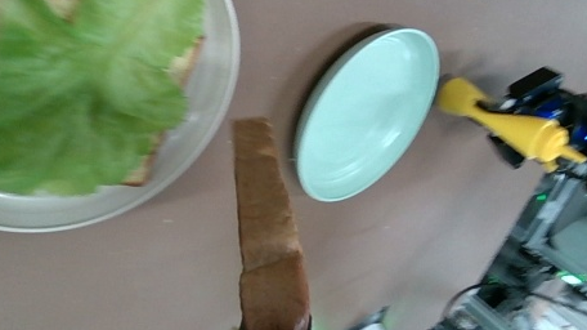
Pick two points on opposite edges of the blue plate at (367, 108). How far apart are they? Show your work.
Physical size ≈ 19.9 cm
Edges: (312, 197), (415, 30)
Size in pixels = √((415 - 312)² + (197 - 30)²) = 196 px
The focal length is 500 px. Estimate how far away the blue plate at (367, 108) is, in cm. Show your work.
Depth = focal length × physical size / size in pixels = 500 × 19.9 / 196 = 50.8 cm
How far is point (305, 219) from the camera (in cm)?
59.3
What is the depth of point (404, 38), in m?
0.493
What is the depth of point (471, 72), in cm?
69.1
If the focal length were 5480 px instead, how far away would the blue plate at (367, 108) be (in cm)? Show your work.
Depth = focal length × physical size / size in pixels = 5480 × 19.9 / 196 = 556.4 cm
